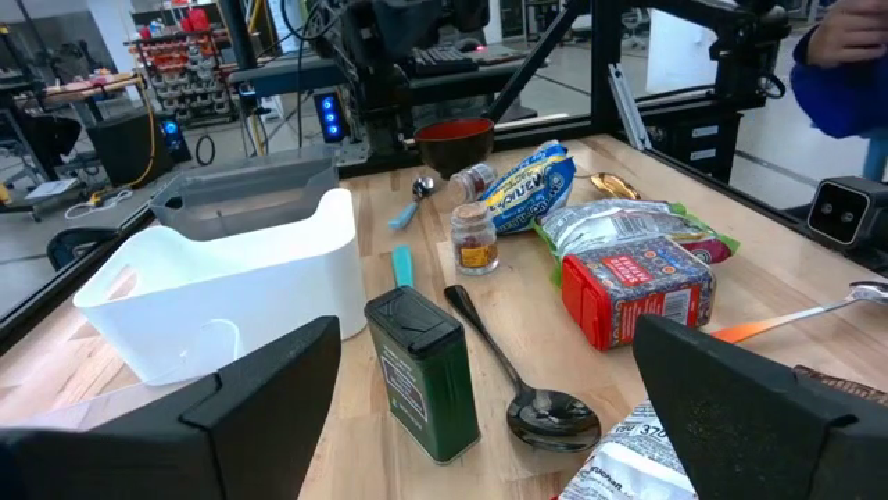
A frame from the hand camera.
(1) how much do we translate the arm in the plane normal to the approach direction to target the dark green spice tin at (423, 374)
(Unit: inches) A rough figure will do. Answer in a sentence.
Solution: Lining the jaws up with the dark green spice tin requires a translation of 1in left and 3in down.
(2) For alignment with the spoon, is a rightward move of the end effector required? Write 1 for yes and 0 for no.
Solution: 1
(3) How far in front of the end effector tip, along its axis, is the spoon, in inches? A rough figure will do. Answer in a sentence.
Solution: Only counting the approach direction, the spoon is forward of the fingertip plane by 5in.
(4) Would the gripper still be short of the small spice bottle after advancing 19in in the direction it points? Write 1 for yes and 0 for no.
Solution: 0
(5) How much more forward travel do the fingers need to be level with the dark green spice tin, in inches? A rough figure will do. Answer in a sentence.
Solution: Counting only the direction the gripper points, the dark green spice tin is ahead of the jaw tips by 4in.
